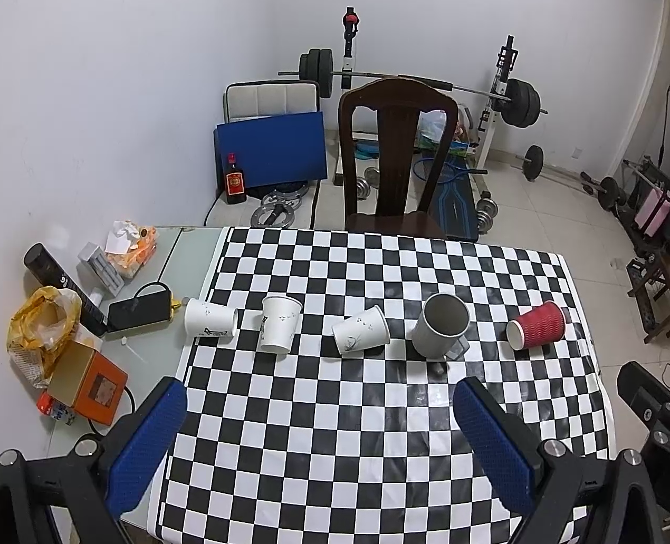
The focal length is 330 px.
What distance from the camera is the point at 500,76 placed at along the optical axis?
5.085 feet

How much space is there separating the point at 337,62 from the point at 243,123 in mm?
1127

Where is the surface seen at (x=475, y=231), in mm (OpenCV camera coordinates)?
(762, -222, 1634)

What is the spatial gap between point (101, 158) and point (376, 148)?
1.92m

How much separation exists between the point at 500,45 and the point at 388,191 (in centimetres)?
158.6

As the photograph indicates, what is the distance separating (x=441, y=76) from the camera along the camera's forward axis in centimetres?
183.5

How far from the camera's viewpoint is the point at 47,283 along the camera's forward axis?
0.39 meters

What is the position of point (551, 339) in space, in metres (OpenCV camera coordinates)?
(0.427, 0.128, 0.525)

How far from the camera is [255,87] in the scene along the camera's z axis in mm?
1148

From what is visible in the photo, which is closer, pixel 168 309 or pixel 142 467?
pixel 142 467

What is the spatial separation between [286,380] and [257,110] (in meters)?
1.12

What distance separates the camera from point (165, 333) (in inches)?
22.40

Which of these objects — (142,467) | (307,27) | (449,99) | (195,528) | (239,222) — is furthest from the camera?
(307,27)

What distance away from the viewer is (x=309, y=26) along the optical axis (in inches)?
63.72

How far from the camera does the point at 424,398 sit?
19.92 inches

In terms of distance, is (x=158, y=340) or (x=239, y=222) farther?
(x=239, y=222)

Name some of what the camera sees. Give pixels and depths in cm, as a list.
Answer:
- checkered tablecloth (369, 459): 44.3 cm

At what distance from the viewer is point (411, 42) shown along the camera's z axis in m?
1.68
